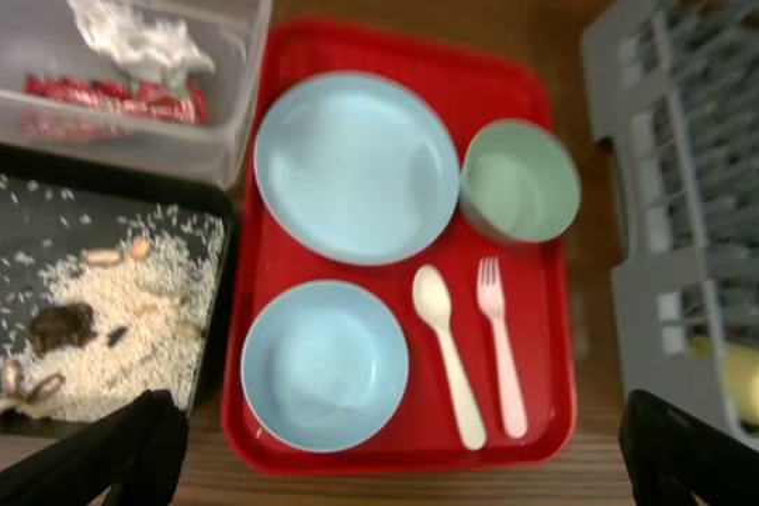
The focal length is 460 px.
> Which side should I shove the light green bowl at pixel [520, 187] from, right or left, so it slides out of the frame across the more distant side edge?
right
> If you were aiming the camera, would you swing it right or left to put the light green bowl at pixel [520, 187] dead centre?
right
